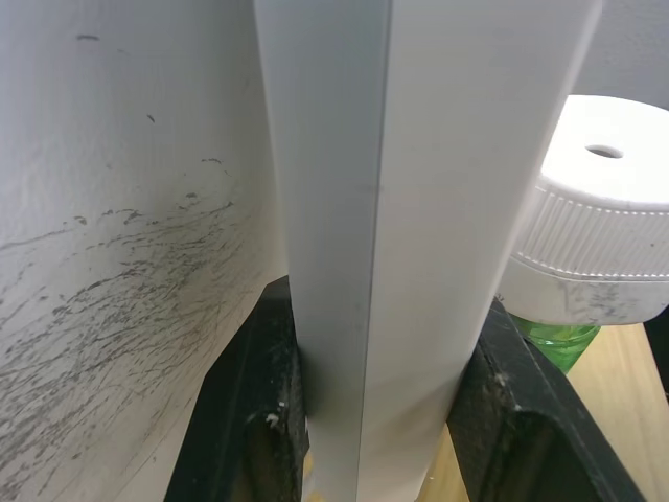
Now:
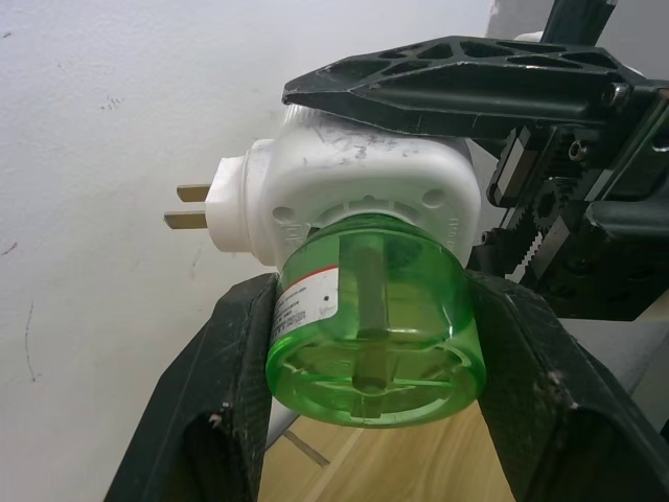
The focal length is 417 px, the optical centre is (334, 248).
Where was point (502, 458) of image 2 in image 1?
on the gripper
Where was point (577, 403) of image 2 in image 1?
on the gripper
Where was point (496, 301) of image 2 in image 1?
on the gripper
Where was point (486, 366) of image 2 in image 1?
on the gripper
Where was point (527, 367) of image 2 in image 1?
on the gripper
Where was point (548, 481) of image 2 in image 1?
on the gripper
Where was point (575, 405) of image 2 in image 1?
on the gripper
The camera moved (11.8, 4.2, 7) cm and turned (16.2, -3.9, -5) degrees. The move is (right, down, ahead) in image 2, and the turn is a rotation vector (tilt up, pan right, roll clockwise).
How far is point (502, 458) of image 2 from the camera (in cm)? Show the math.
Same point in image 1: it moves with the camera, so can't triangulate
Estimated depth ≈ 7.4 cm
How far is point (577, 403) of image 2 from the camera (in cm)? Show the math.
Same point in image 1: it moves with the camera, so can't triangulate
Estimated depth ≈ 5.8 cm
